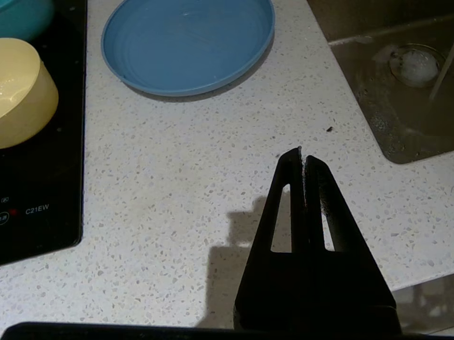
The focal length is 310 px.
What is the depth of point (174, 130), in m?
0.321
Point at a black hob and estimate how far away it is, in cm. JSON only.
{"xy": [23, 207], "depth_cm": 28.4}
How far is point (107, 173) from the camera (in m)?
0.305
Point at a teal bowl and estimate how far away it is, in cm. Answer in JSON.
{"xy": [10, 16], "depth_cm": 33.8}
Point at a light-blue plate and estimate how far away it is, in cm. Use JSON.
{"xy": [187, 43], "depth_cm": 37.1}
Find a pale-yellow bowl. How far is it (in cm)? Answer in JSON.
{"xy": [7, 92], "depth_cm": 34.0}
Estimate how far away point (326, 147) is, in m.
0.303
